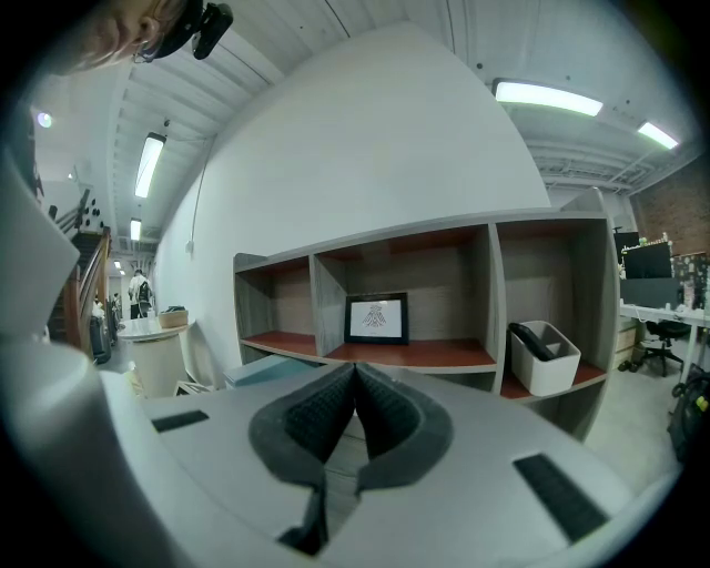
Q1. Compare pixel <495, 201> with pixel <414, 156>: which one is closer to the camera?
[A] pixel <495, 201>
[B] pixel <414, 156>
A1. [A] pixel <495, 201>

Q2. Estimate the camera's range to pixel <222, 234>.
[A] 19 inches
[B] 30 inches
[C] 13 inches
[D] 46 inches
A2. [B] 30 inches

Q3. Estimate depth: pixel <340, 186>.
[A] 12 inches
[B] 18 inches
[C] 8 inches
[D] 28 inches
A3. [B] 18 inches

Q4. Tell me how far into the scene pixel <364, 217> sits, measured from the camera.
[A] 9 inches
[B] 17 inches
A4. [B] 17 inches

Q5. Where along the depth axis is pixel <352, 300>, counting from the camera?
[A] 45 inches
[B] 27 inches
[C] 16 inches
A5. [C] 16 inches

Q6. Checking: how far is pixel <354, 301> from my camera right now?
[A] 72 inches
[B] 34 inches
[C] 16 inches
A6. [C] 16 inches

